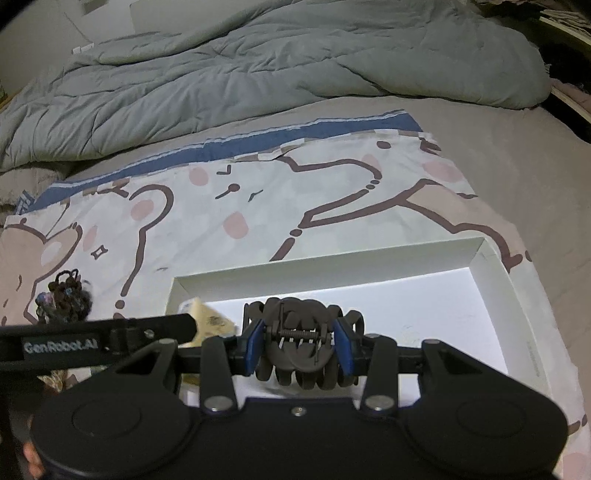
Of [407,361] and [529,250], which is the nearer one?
[407,361]

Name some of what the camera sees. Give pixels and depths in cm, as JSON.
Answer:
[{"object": "dark knitted scrunchie", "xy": [67, 295], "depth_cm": 24.5}, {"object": "white box", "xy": [495, 281], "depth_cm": 22.2}]

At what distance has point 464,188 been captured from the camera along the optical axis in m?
0.34

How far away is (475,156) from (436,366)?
0.49 m

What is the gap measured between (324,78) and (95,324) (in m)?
0.63

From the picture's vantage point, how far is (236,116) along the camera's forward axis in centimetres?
53.5

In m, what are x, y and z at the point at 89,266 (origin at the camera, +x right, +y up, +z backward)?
(-0.308, -0.013, -0.316)

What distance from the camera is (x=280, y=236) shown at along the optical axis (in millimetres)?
321

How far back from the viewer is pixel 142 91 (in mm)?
499

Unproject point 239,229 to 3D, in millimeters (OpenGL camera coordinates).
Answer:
(-76, 33, -333)

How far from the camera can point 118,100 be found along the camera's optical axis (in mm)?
478

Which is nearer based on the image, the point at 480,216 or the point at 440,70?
the point at 480,216

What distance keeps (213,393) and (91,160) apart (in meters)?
0.78

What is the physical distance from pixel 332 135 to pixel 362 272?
288 mm

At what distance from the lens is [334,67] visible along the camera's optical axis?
514mm

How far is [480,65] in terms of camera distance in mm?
511

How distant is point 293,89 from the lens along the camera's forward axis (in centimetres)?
53.1

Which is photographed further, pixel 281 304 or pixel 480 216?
pixel 480 216
